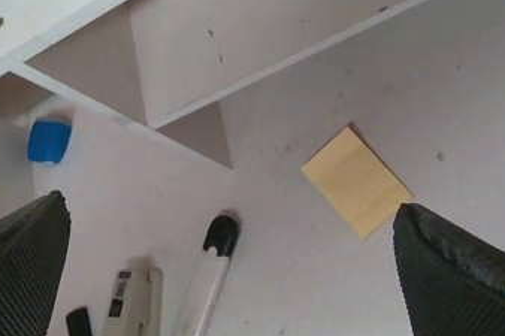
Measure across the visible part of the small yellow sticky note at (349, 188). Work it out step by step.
Real span ≈ 5.0 cm
Edge pixels: (332, 205), (380, 161)
Span in pixels = √((380 - 332)² + (205 - 161)²) = 65 px
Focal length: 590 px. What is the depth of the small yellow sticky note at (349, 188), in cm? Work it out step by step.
Depth = focal length · real span / span in pixels = 590 · 5.0 / 65 = 45.4 cm
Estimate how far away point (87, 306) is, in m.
0.566
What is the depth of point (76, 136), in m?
0.642
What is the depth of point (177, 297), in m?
0.519
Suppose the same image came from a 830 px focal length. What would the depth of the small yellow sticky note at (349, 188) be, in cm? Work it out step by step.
Depth = focal length · real span / span in pixels = 830 · 5.0 / 65 = 63.8 cm
